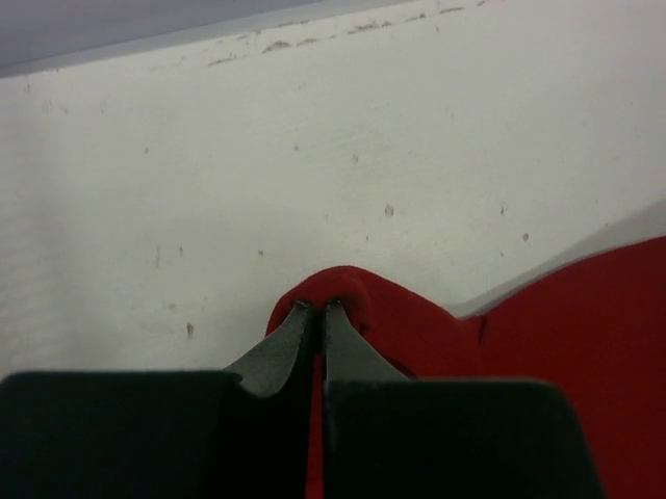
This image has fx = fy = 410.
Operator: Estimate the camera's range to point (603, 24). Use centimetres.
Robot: 33.7
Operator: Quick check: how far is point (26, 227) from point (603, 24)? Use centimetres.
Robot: 46.7
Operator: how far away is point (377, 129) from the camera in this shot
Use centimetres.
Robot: 30.0
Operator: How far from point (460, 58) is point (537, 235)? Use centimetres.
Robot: 15.0
